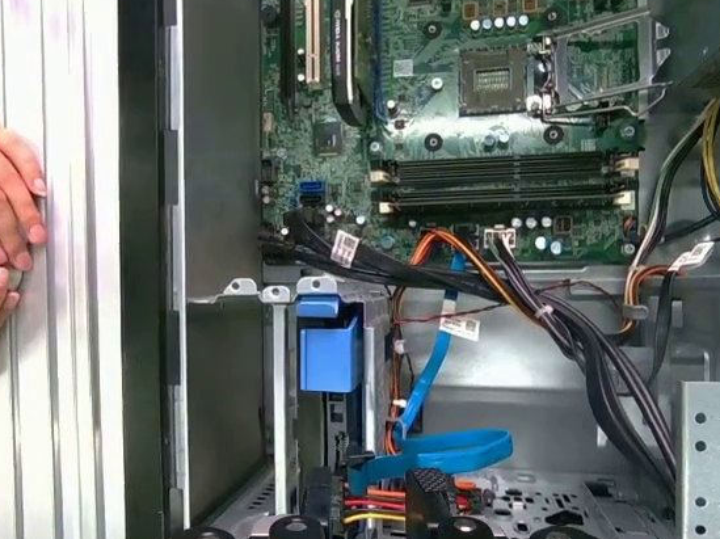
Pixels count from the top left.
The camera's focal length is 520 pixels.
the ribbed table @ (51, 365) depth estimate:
42 cm
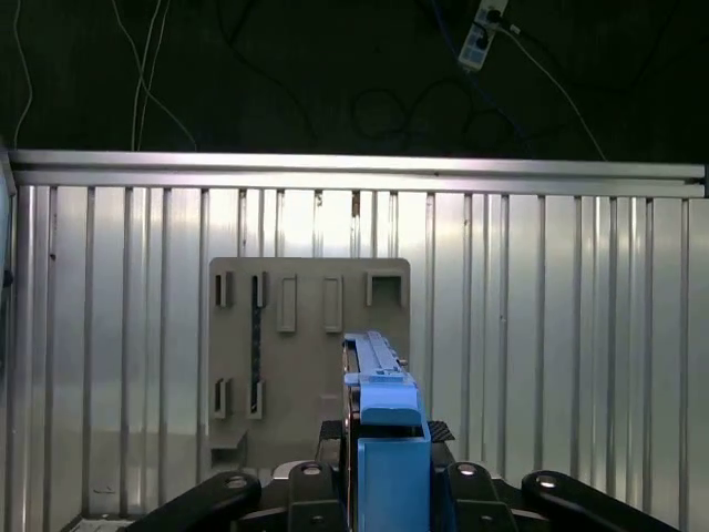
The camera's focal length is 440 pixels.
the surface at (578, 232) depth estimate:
47 cm
